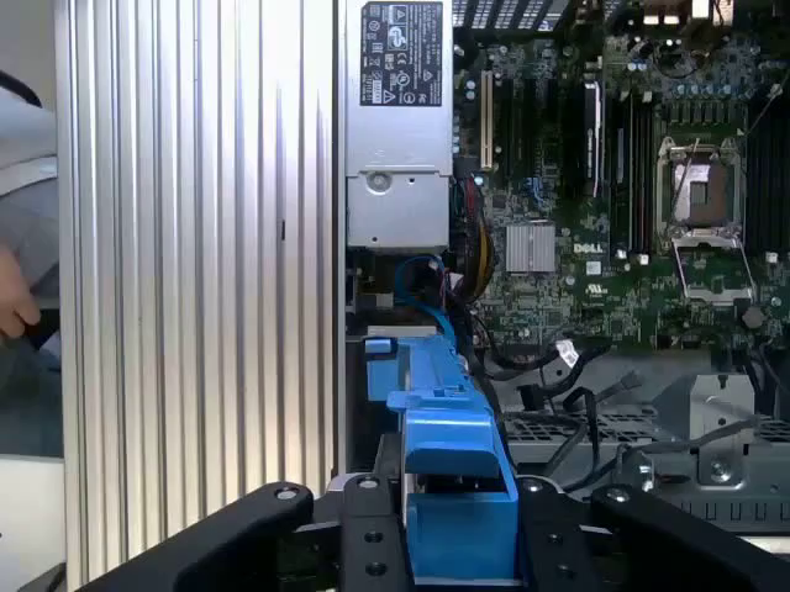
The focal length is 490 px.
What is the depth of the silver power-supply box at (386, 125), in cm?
29.9
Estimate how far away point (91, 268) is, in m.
0.47
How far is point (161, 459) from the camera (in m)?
0.48
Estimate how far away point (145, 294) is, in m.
0.47
